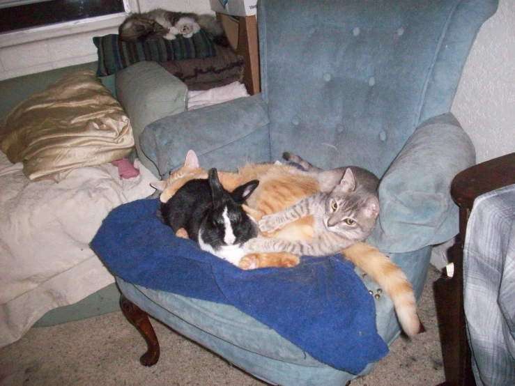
The striped cushion seen at (148, 51) lies at roughly 1.69 meters from the camera.
The range from the camera to the blue fleece blanket seen at (258, 293) is 0.94 meters.
The distance between the lens and the orange tabby cat seen at (285, 196) is 1.18 meters.
